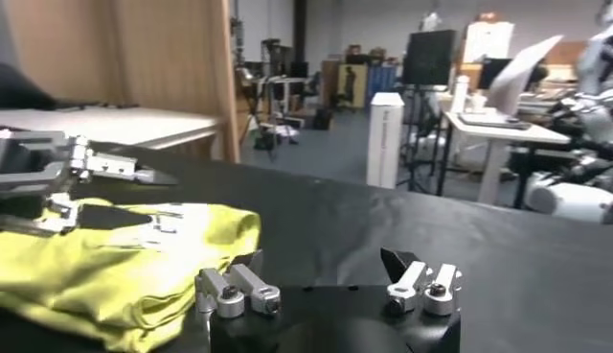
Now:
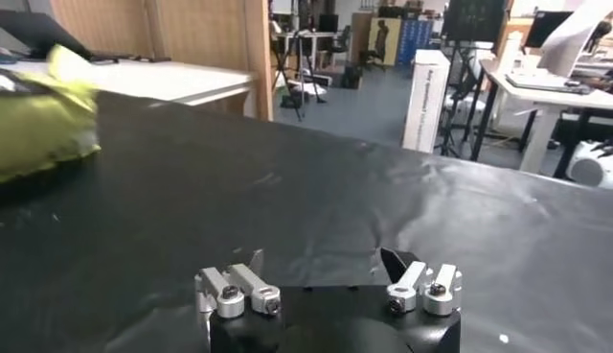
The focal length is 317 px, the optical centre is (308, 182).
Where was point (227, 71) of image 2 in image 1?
[195, 116]
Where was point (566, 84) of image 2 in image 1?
[507, 121]
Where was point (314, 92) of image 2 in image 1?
[286, 134]
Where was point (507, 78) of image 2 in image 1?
[458, 116]
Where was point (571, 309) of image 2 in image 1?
[494, 326]
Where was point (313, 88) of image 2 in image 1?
[285, 130]
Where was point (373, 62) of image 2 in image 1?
[343, 105]
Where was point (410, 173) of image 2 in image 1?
[361, 206]
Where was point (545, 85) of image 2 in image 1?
[491, 122]
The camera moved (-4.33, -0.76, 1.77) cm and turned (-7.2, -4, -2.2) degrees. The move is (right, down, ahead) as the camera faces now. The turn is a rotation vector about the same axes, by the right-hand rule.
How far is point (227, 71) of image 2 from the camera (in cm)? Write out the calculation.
Same point in image 1: (195, 116)
Lens distortion: small
Corrected for the turn = (195, 116) rotated by (7.2, 4, 2.2) degrees = (219, 71)
Disparity in x = 219 - 227 = -8 px, too small to triangulate
Depth by eye ~ 135.9 cm
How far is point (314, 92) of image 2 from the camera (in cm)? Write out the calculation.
Same point in image 1: (286, 134)
Lens distortion: small
Corrected for the turn = (286, 134) rotated by (7.2, 4, 2.2) degrees = (311, 92)
Disparity in x = 311 - 314 = -3 px, too small to triangulate
Depth by eye ~ 440.0 cm
